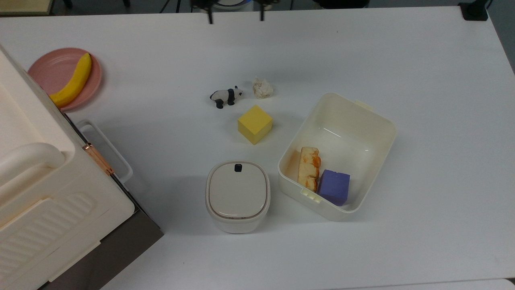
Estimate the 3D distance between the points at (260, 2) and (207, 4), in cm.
9.0
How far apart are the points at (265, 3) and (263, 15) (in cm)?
3.0
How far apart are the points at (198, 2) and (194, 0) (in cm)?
1.4
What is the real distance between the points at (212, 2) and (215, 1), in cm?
0.6
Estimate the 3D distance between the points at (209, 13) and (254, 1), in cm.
8.5
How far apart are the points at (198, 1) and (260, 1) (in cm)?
10.4
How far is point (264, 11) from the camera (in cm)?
63.8
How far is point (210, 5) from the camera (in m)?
0.608
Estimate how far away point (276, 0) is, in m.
0.606
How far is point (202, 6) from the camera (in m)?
0.612
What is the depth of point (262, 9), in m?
0.626
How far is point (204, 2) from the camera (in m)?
0.610
